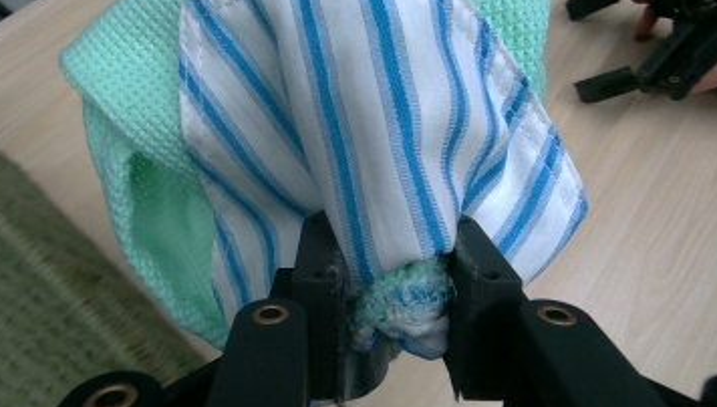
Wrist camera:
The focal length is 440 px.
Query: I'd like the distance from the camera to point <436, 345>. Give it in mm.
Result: 88
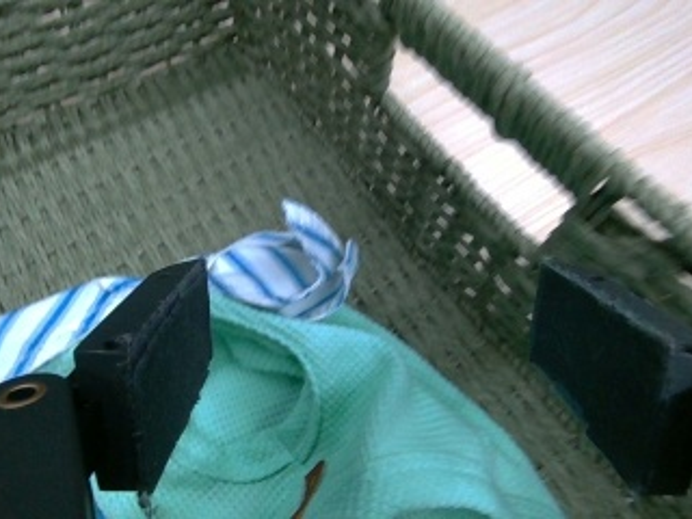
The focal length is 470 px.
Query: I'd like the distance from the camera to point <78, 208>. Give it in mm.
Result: 229
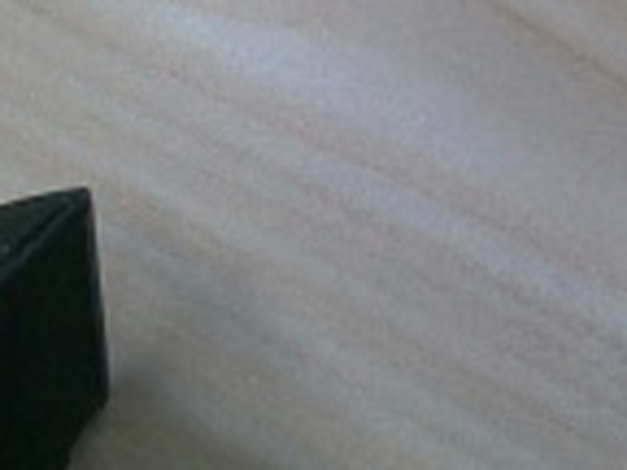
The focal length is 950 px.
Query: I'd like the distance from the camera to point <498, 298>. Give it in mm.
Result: 101
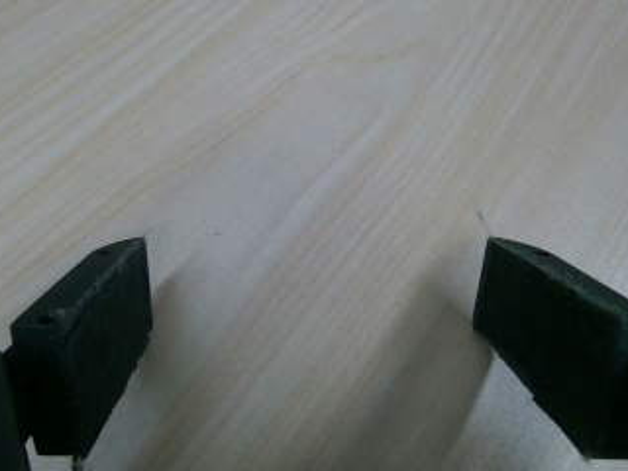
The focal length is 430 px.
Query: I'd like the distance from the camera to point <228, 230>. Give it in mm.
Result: 111
